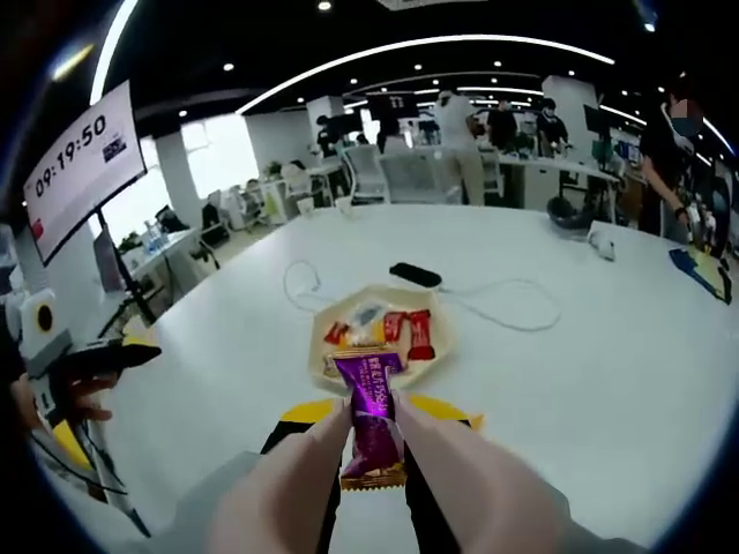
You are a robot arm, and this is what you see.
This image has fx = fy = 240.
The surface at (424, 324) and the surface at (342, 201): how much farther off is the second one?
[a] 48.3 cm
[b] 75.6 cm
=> [a] 48.3 cm
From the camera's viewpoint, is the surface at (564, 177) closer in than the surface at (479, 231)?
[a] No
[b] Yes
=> [a] No
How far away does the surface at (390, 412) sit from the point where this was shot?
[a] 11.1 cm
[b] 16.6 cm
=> [a] 11.1 cm
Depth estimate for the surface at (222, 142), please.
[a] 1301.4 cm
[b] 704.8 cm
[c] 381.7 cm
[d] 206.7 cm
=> [c] 381.7 cm
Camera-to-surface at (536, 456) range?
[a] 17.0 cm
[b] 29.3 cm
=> [a] 17.0 cm
